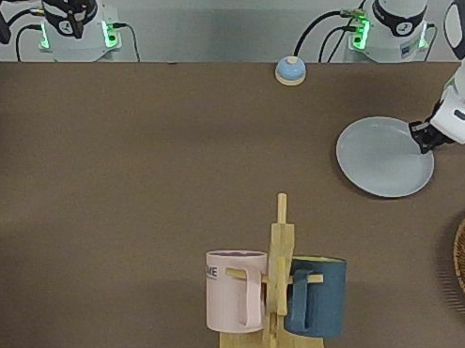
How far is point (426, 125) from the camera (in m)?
1.018
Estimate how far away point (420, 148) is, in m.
1.101
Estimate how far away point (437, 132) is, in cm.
102.4
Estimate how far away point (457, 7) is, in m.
0.877
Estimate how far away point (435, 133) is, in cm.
103.2
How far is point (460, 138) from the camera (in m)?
0.901
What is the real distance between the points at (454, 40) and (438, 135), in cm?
19.5
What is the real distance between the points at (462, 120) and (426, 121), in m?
0.116
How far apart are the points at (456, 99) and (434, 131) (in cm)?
12.3
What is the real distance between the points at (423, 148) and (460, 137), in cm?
20.1
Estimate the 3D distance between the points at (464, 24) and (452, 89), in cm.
10.5
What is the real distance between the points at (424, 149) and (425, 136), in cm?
3.8
